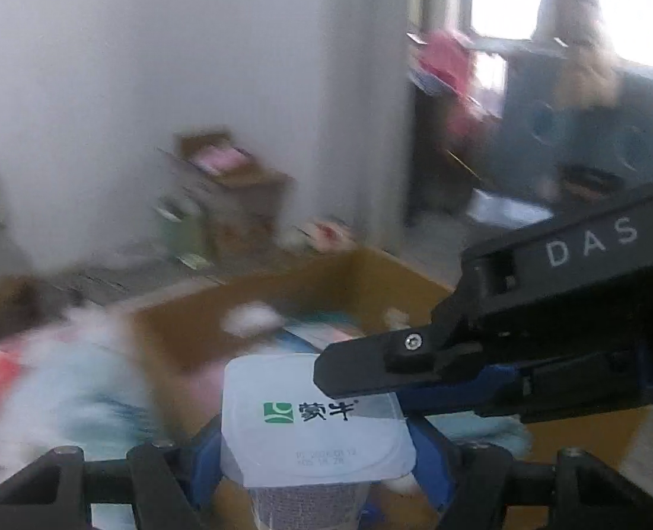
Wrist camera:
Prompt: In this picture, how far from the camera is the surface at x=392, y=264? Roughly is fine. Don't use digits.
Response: forty-eight centimetres

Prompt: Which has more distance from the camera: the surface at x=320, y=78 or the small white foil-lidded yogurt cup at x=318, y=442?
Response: the surface at x=320, y=78

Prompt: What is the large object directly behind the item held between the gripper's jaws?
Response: It is an open cardboard box with various items inside.

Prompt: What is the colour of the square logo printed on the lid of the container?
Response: The square logo is green.

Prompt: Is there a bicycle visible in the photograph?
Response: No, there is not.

